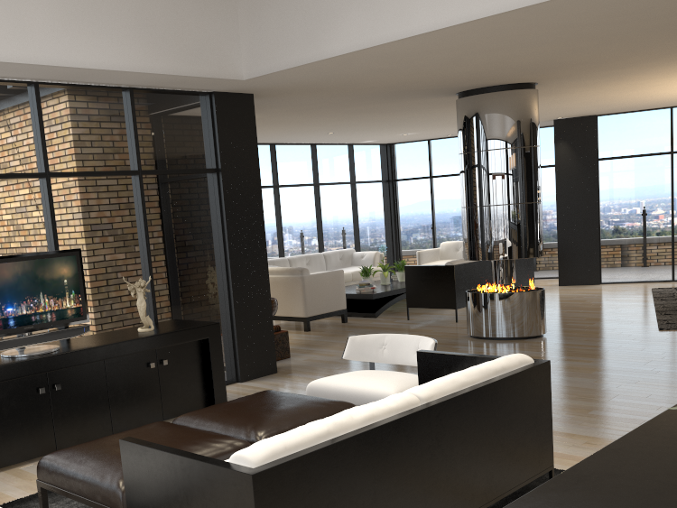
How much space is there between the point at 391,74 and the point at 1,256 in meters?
3.74

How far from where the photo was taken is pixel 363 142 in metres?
14.8

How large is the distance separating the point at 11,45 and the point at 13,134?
866 millimetres

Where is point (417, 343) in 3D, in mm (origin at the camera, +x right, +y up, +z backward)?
(546, -621, -5512)

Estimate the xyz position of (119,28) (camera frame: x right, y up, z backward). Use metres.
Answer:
(-1.64, 1.68, -6.08)

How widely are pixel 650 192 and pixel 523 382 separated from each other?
33.5ft

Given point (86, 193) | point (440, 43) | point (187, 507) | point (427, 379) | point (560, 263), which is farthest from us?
point (560, 263)

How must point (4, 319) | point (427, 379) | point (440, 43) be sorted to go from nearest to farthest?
point (427, 379), point (4, 319), point (440, 43)

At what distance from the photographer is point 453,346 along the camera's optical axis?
8743 mm

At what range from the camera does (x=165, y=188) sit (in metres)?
7.12

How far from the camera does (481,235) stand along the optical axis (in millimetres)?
8891

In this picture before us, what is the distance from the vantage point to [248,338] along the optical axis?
7.66 m

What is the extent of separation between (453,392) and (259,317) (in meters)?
4.46

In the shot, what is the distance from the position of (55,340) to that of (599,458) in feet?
16.2

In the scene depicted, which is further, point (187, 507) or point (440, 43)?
point (440, 43)

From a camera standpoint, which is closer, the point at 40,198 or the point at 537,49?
the point at 40,198

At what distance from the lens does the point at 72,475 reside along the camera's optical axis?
148 inches

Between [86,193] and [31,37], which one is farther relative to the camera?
[86,193]

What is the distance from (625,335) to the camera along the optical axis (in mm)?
8657

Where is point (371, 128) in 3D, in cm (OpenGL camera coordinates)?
(49, 188, -1232)

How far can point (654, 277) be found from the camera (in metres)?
13.1

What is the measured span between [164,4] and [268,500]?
481cm

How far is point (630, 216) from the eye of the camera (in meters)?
13.2
